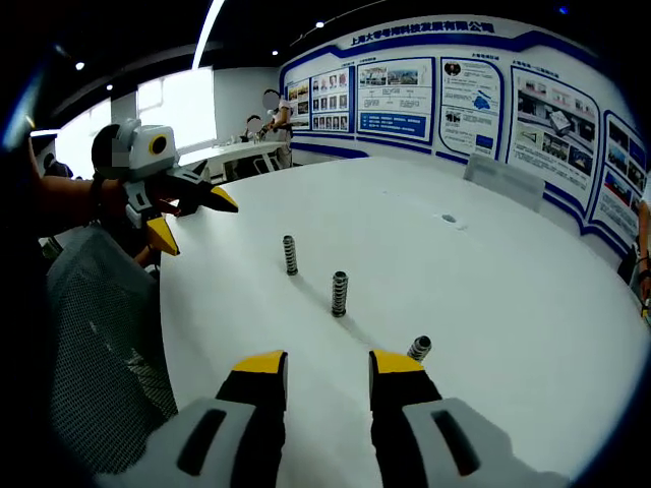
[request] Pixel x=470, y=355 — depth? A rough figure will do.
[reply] Estimated at 0.18 meters.
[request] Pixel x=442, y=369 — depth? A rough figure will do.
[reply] Estimated at 0.17 meters.
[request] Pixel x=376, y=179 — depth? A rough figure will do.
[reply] Estimated at 0.73 meters.
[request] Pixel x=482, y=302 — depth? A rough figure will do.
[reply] Estimated at 0.24 meters.
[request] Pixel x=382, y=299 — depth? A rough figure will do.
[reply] Estimated at 0.26 meters.
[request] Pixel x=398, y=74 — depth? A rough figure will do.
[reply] Estimated at 1.78 meters.
